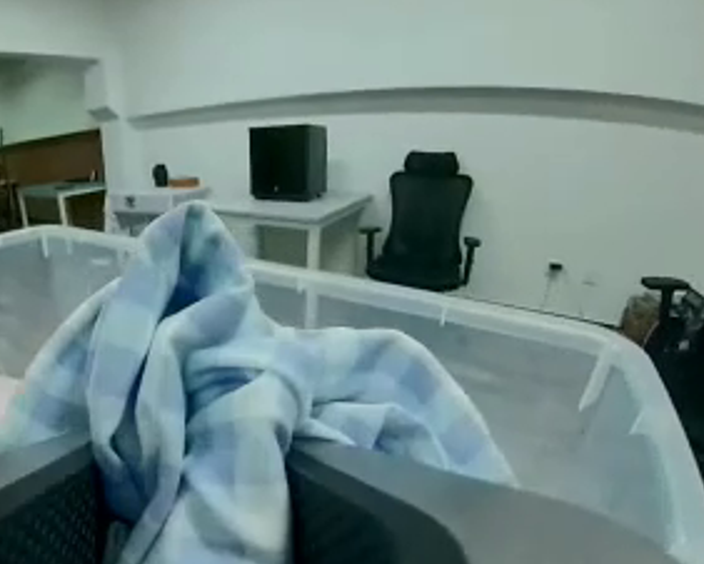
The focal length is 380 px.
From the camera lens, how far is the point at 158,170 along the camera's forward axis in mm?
3009

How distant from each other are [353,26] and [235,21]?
97.9cm

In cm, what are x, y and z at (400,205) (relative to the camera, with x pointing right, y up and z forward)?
(32.5, 48.4, 255.6)

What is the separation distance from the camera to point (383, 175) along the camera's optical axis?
108.10 inches

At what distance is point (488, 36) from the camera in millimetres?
2150

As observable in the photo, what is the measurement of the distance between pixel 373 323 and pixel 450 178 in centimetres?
237.2

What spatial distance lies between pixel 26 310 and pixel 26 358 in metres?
0.068

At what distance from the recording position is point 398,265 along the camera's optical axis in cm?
231.6

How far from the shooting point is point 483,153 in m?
2.484

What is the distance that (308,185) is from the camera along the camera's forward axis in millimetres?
2371

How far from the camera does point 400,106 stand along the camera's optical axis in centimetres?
253.0

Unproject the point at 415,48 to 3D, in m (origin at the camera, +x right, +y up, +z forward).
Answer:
(0.497, 1.442, 2.294)

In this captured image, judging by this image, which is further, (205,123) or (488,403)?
(205,123)

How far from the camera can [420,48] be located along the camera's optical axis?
7.506ft

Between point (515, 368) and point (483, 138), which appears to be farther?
point (483, 138)

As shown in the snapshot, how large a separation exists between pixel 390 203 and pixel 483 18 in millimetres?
1330

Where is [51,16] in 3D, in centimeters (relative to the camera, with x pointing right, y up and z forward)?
(-246.7, 246.2, 215.1)

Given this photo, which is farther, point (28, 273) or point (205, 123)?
point (205, 123)

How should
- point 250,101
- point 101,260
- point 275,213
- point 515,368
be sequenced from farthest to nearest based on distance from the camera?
1. point 250,101
2. point 275,213
3. point 101,260
4. point 515,368

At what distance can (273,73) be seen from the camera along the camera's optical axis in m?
2.617

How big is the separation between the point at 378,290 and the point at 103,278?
0.309m

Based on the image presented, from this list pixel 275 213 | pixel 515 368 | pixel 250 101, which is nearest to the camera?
pixel 515 368

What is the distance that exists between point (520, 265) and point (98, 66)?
4.134m
